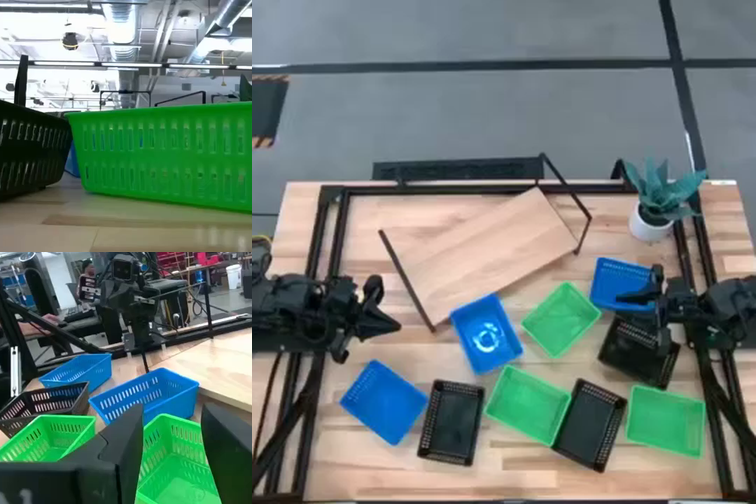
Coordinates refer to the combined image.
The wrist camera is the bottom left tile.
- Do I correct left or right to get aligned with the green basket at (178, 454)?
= right
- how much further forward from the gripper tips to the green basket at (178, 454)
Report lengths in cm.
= 15.8
